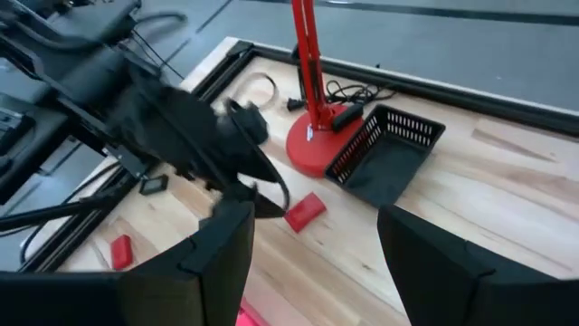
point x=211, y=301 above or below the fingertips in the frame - Below
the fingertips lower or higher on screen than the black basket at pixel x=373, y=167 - Lower
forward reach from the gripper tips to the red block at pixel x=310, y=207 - 31.3 cm
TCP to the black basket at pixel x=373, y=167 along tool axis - 34.8 cm
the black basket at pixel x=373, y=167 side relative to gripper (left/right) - Right
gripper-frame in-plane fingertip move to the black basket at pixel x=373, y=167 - Right: 12.3 cm; down: 11.7 cm
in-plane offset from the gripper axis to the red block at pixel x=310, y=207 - Right: 2.1 cm; down: 17.0 cm
